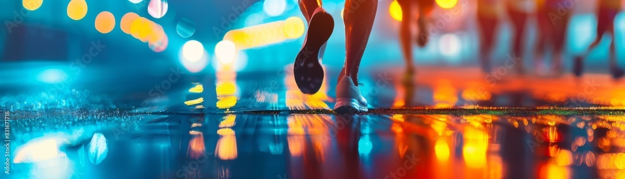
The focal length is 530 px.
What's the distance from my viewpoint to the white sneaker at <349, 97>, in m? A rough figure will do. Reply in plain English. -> The white sneaker at <349, 97> sits about 1.6 m away.
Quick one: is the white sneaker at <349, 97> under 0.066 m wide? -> no
